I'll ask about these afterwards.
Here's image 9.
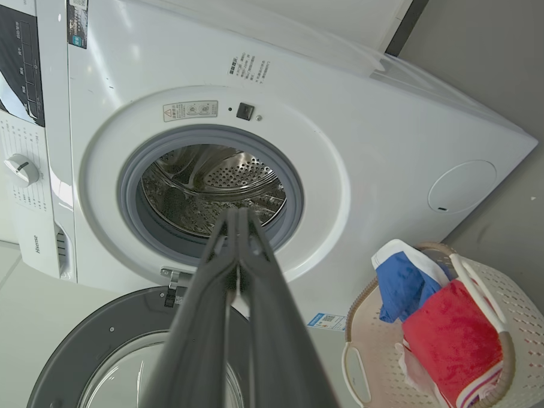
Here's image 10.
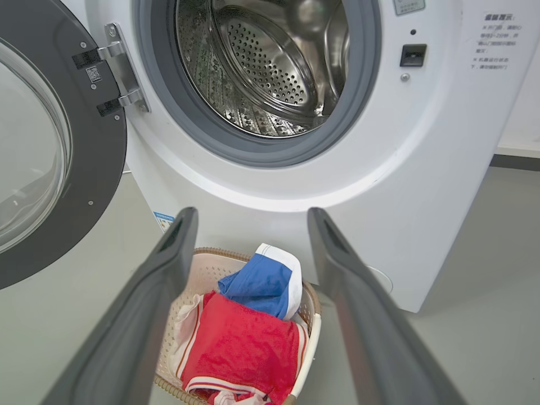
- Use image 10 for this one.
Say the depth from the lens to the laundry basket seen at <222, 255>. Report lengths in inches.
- 21.8 in.
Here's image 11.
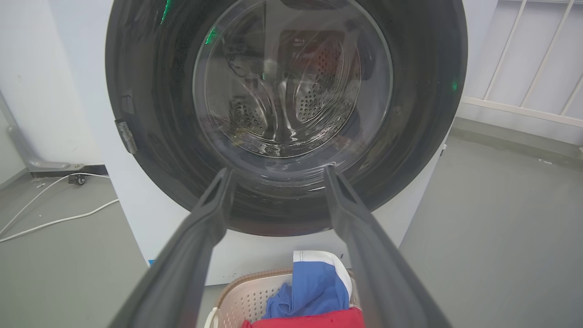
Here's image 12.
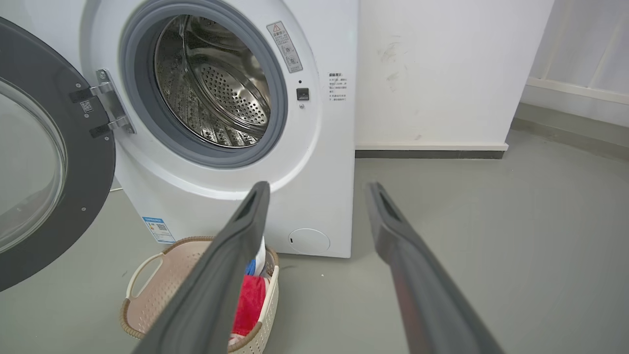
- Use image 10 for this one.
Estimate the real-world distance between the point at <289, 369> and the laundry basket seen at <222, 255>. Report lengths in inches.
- 9.2 in.
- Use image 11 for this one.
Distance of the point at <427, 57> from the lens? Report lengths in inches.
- 12.0 in.
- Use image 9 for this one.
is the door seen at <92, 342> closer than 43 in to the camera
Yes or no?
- Yes.
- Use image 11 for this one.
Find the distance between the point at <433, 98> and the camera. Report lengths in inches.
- 13.0 in.
